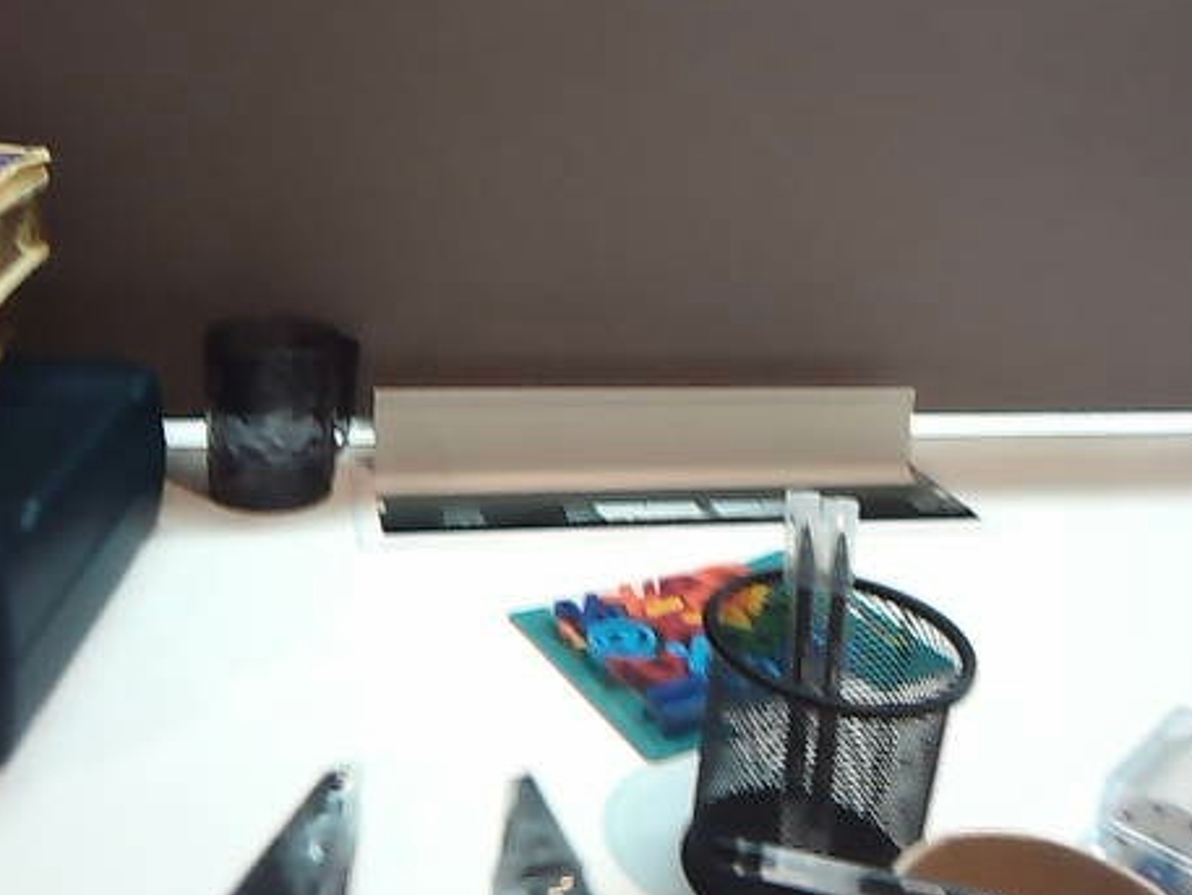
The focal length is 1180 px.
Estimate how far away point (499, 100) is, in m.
0.72
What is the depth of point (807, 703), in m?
0.37
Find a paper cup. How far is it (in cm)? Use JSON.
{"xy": [1034, 867], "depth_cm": 31.5}
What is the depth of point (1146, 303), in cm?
86.6
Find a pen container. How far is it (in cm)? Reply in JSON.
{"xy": [809, 768], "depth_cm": 37.7}
